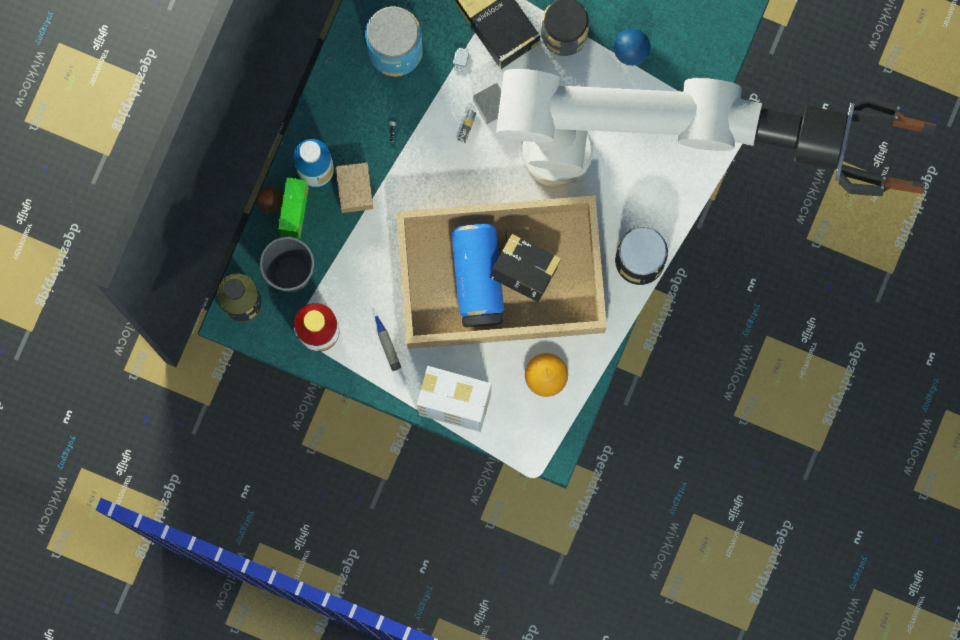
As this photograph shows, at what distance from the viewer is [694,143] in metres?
4.854

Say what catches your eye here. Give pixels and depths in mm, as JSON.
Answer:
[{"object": "box", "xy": [525, 268], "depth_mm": 5069}, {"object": "plug", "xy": [460, 59], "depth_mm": 5183}]

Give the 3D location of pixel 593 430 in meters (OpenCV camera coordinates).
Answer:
(0.199, 0.193, 5.933)

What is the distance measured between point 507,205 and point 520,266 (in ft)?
0.316

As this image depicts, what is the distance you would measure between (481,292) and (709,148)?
1.428ft

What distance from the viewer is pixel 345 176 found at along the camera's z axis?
513.1cm

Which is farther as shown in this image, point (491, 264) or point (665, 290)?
point (665, 290)

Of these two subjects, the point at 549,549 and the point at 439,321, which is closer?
the point at 439,321

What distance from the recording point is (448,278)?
5.150 metres

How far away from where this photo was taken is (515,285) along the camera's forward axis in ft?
16.625

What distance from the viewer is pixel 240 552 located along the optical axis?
5910 mm

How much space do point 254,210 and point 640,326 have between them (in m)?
1.020

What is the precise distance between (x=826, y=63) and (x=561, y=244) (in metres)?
1.042

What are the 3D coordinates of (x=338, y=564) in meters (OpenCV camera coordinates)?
(-0.246, 0.426, 5.906)

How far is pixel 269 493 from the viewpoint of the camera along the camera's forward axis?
5.922m

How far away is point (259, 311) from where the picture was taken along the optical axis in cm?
514.1

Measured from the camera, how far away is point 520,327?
199.52 inches
